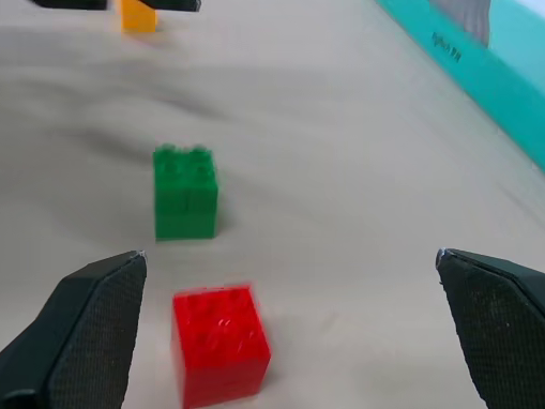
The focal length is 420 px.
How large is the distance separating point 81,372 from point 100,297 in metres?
0.013

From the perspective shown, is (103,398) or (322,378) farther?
(322,378)

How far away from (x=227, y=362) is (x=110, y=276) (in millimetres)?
74

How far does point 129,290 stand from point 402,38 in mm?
475

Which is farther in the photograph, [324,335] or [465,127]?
[465,127]

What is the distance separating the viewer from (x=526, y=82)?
345 mm

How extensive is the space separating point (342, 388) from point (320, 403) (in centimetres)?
1.1

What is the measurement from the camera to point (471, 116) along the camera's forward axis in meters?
0.383

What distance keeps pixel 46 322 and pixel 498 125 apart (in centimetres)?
39.6

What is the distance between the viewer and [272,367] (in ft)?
0.566

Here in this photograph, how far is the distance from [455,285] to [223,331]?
0.080m

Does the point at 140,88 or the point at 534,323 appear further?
the point at 140,88

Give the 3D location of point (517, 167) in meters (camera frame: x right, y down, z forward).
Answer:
(0.189, -0.028, 0.334)

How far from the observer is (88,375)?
65 millimetres

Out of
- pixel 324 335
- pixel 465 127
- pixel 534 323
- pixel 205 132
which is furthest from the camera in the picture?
pixel 465 127

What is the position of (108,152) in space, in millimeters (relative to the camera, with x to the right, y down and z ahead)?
(-99, -31, 252)

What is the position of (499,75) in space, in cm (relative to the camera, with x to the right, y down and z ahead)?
(19.2, -10.9, 36.8)

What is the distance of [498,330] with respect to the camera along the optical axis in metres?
0.079

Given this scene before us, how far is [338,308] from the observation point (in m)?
0.196

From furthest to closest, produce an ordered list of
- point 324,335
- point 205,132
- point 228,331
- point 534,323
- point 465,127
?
point 465,127
point 205,132
point 324,335
point 228,331
point 534,323

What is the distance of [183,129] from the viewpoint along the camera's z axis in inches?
11.07

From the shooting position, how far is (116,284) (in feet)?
0.260

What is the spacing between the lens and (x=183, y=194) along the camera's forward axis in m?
0.197
